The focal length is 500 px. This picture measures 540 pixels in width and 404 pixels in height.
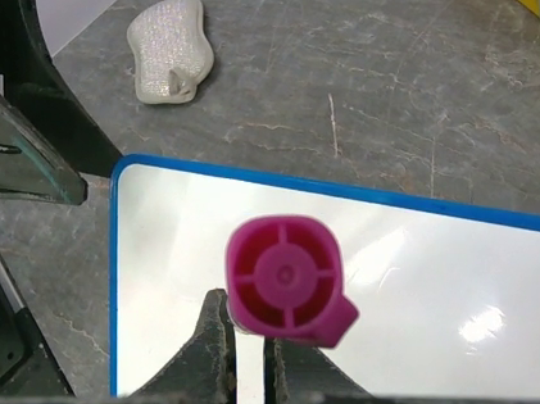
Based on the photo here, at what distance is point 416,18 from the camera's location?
18.47 inches

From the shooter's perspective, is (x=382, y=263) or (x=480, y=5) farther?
(x=480, y=5)

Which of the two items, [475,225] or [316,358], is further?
[475,225]

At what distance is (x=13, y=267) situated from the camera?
1.578 feet

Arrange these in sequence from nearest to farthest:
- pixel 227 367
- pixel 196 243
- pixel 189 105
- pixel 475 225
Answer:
1. pixel 227 367
2. pixel 475 225
3. pixel 196 243
4. pixel 189 105

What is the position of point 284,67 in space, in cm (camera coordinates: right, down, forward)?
(1.3, -12.9, 49.4)

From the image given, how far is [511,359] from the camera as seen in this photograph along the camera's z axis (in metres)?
0.205

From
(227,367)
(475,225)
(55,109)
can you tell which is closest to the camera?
(227,367)

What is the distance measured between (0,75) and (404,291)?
262 millimetres

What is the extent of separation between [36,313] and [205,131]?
230 mm

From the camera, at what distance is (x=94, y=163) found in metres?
0.308

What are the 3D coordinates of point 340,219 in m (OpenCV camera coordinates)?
(0.032, 0.008, 0.229)

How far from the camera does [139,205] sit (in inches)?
11.14

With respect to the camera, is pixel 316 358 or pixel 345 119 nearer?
pixel 316 358

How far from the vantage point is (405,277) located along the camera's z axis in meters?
0.220

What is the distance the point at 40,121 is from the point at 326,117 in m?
0.238

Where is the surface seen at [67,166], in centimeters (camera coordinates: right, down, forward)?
(-9.6, -1.7, 23.8)

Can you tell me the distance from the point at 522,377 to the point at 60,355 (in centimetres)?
35.7

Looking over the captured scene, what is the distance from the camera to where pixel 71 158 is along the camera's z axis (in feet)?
1.007

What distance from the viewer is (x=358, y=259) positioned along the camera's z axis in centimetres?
22.9

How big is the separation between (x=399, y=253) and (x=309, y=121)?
0.821 feet

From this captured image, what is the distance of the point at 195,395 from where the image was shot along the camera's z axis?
0.075 meters

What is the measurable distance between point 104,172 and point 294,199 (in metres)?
0.135
